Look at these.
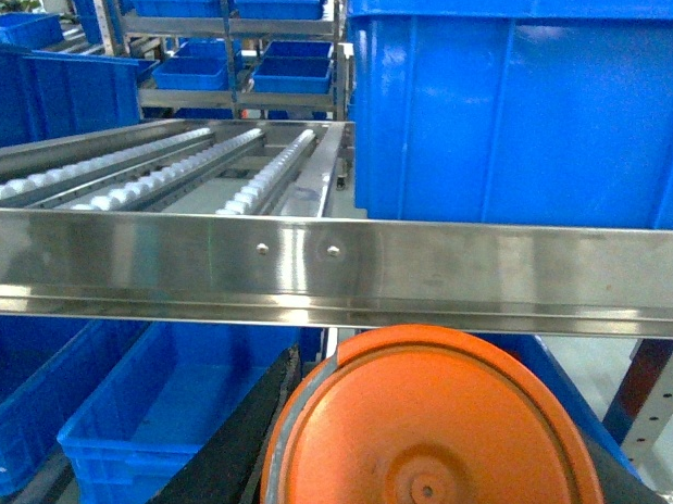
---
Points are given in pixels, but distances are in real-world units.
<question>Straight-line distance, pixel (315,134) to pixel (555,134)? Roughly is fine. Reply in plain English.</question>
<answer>It's about 92 centimeters.</answer>
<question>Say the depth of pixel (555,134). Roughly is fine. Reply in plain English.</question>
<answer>I'd estimate 31 centimeters.</answer>
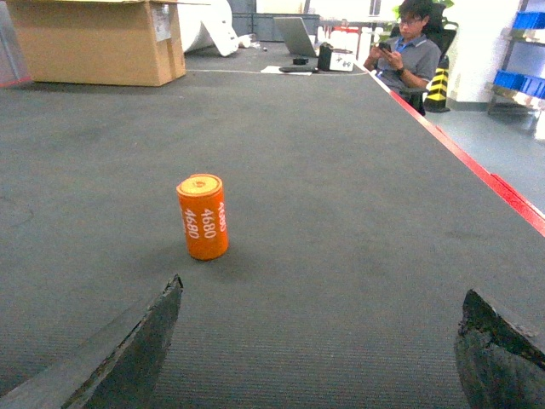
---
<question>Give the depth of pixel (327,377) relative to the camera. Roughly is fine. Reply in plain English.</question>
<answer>It's 27 centimeters away.</answer>
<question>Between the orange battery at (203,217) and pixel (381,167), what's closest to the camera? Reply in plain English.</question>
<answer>The nearer one is the orange battery at (203,217).</answer>
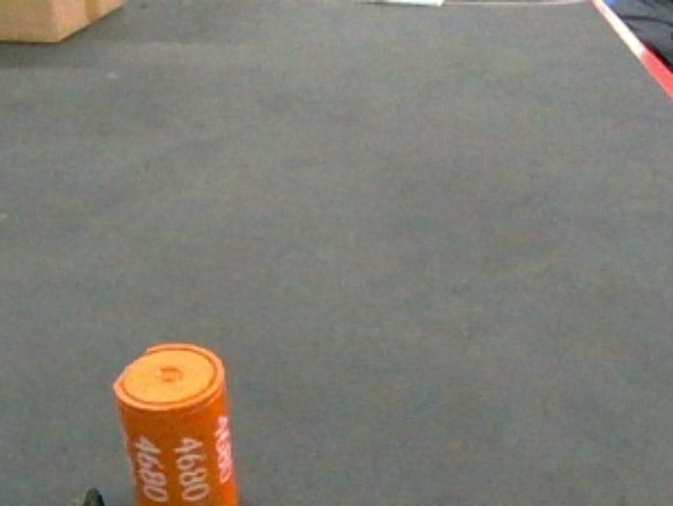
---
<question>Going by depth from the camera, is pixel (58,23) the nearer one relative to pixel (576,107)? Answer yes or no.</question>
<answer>no</answer>
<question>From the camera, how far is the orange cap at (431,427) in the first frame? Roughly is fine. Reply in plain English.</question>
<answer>I'd estimate 6 centimeters.</answer>
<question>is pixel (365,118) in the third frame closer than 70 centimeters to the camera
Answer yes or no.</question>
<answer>no</answer>
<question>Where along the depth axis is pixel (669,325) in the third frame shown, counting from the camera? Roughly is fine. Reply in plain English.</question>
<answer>About 58 centimeters from the camera.</answer>
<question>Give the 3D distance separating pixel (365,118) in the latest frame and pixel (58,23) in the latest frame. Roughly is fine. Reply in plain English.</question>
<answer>Around 49 centimeters.</answer>
